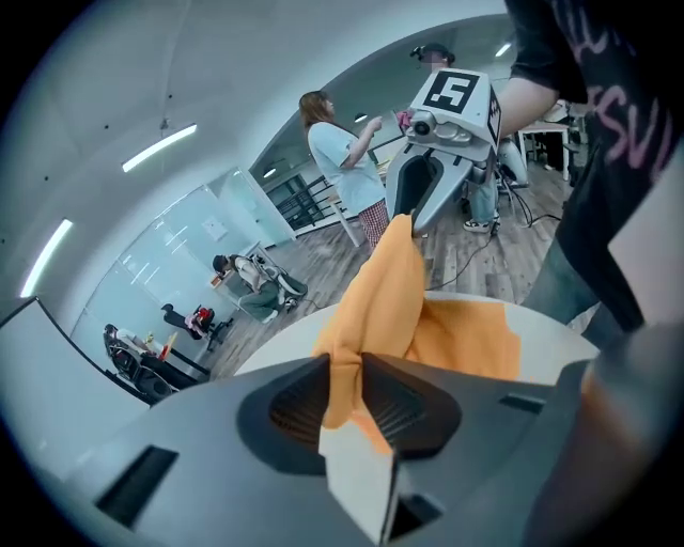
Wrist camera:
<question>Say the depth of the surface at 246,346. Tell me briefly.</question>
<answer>Close to 1.8m.</answer>
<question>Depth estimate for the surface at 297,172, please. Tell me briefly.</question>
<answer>Approximately 5.2m.</answer>
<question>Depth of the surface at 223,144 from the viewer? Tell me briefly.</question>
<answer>I'd estimate 2.5m.</answer>
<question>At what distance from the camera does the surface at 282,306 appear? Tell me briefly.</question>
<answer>The surface at 282,306 sits about 2.1m away.</answer>
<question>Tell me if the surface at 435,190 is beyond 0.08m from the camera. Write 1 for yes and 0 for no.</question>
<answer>1</answer>
